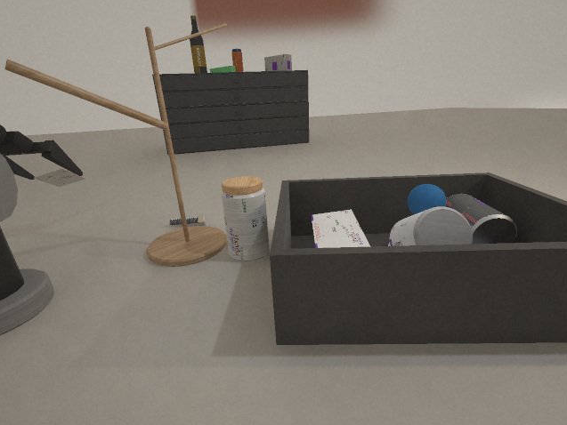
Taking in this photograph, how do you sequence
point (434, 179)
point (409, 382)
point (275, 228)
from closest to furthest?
point (409, 382), point (275, 228), point (434, 179)

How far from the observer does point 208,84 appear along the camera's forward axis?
1658 millimetres

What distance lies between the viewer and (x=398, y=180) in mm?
551

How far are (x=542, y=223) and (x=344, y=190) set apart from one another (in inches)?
11.92

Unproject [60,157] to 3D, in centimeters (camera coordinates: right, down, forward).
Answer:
(-43.1, -10.6, 55.8)

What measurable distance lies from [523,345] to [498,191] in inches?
11.34

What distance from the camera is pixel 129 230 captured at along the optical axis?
68.0cm

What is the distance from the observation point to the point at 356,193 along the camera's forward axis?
56.4 centimetres

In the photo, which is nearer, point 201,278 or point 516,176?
point 201,278

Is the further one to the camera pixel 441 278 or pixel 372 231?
pixel 372 231

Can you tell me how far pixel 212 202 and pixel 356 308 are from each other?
2.044 feet

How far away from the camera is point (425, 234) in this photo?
368 mm

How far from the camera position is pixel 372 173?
107.1 cm

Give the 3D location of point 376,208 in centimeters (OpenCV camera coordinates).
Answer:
(18.7, -0.8, 57.4)

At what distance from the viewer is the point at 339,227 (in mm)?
443

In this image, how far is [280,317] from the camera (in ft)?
1.06

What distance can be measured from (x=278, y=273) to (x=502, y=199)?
444mm
